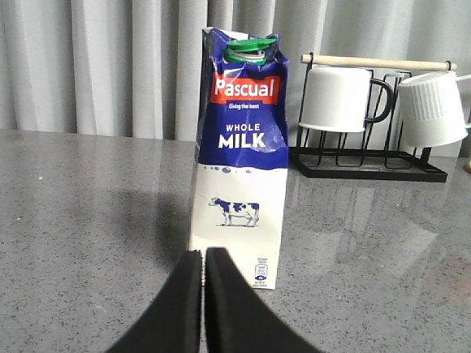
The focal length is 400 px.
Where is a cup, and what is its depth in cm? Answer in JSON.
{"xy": [434, 121], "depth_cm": 59.4}
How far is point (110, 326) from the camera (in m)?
0.277
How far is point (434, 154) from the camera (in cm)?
78.9
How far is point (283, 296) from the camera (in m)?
0.323
